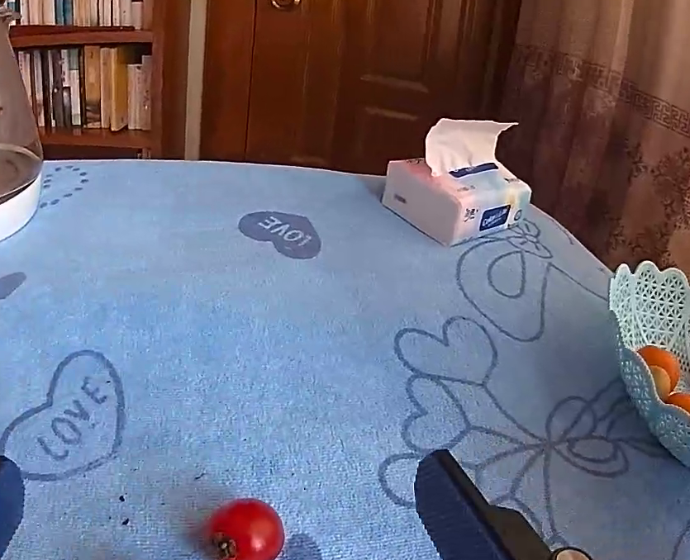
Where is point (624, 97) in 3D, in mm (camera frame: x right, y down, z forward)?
(596, -371, 887)

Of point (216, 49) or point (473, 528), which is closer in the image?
point (473, 528)

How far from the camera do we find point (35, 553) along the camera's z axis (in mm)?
146

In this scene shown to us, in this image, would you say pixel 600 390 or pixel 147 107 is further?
pixel 147 107

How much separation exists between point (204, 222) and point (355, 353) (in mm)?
177

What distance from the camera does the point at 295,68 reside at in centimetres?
128.3

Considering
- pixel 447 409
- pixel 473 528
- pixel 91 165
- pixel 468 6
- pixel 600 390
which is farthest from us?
pixel 468 6

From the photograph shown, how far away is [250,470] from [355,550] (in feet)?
0.195

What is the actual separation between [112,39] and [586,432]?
3.868ft

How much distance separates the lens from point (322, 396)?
0.260m

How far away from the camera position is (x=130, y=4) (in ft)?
3.304

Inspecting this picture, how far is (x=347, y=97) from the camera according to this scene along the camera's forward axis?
1327 millimetres

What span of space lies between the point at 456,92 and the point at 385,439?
1275 mm

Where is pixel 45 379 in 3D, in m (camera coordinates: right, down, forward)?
(-0.149, 0.050, 0.220)

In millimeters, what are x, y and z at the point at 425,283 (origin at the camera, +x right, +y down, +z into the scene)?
(60, 2, 377)

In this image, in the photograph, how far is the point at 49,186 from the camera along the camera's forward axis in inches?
15.74

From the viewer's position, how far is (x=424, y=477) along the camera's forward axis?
10.8cm

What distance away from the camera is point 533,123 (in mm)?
1057

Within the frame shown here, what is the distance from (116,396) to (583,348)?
0.319 meters

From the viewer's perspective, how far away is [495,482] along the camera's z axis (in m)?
0.232

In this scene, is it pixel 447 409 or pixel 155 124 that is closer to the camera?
pixel 447 409

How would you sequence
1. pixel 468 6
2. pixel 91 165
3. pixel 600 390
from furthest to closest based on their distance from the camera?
1. pixel 468 6
2. pixel 91 165
3. pixel 600 390

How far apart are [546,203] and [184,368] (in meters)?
0.977
